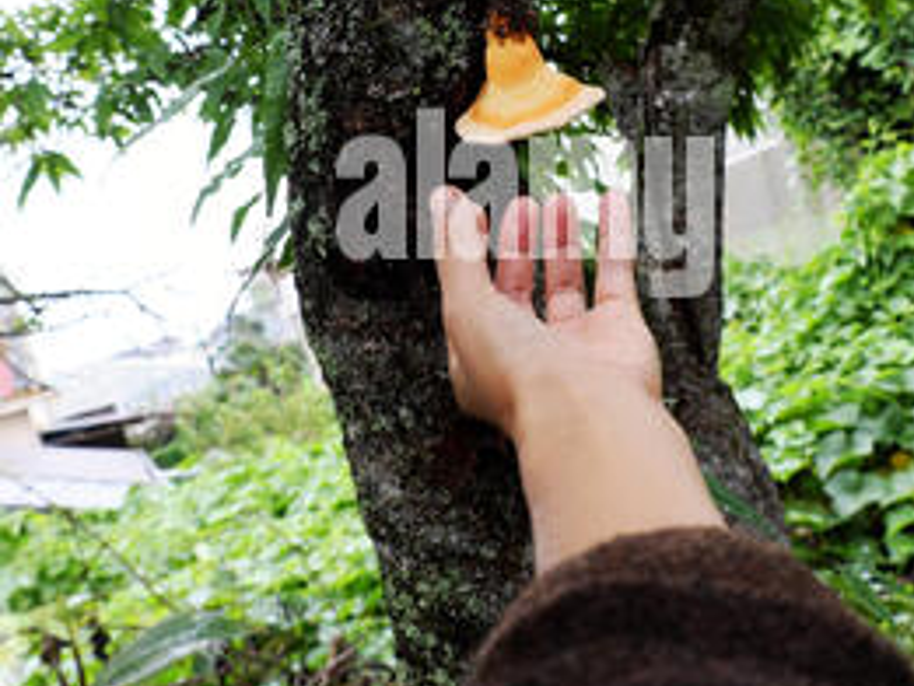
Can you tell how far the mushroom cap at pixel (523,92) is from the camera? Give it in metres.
Approximately 0.538 metres.
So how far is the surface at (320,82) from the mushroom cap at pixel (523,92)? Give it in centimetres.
Straight line: 10.8 centimetres.
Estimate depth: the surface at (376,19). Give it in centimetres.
I'd estimate 55.3 centimetres.
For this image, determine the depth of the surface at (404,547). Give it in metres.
Somewhere near 0.592 metres.
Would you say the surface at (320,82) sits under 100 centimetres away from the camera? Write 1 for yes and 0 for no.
1
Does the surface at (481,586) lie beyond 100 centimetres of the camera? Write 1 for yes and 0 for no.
0
